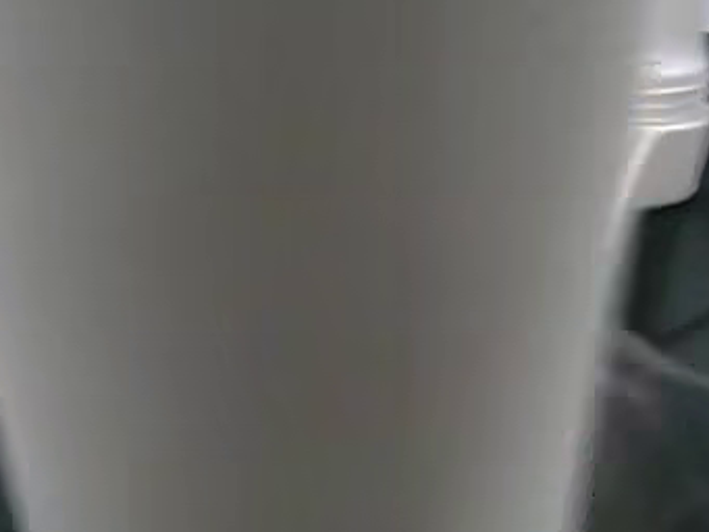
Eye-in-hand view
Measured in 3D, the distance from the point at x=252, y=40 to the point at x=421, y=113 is 1 cm.
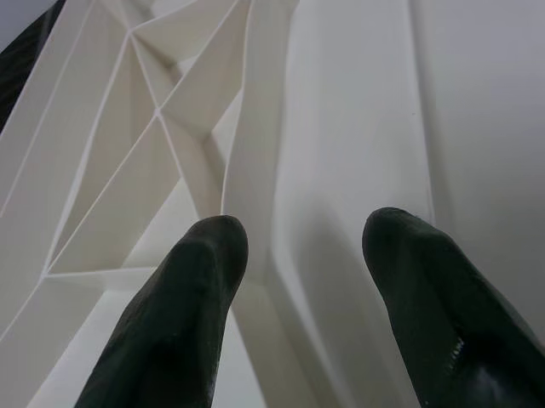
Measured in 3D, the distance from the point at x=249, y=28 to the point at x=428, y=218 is 13 cm.
